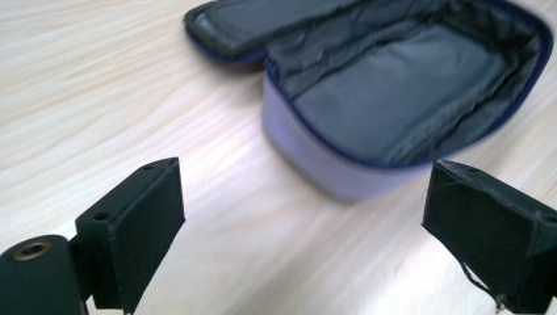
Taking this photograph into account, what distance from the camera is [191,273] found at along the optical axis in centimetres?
15.3

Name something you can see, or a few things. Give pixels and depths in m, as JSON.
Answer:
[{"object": "case", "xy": [394, 92], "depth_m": 0.218}]

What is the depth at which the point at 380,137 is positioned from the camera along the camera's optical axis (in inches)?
7.66

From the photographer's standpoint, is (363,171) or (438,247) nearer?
(363,171)

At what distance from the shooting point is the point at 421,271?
16.4cm

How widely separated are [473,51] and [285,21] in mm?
171

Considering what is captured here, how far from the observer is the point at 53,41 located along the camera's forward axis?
23.4 cm

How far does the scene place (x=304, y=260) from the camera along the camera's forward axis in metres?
0.16

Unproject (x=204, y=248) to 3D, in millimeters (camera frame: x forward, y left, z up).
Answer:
(160, 41, -52)

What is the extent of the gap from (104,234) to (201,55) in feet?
0.67

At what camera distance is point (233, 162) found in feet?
0.62

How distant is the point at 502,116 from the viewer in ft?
0.56

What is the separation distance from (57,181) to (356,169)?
17.8cm

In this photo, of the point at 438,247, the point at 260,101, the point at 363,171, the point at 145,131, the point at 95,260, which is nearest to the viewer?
the point at 95,260

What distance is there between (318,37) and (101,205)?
0.20 meters

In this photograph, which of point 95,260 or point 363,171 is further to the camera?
point 363,171

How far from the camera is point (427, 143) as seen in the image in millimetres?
189

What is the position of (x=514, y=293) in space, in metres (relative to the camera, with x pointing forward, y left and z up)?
(0.066, -0.056, -0.032)
